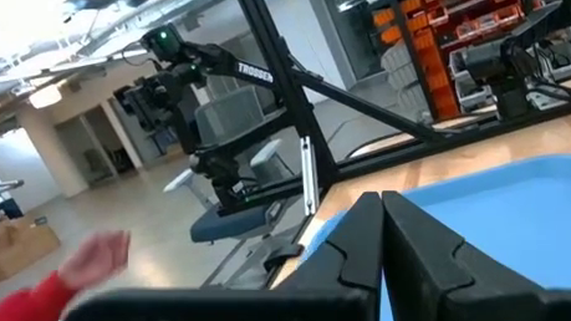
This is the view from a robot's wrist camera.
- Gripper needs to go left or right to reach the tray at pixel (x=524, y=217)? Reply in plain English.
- right
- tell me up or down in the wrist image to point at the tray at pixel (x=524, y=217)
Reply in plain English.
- Down in the wrist-cam view.
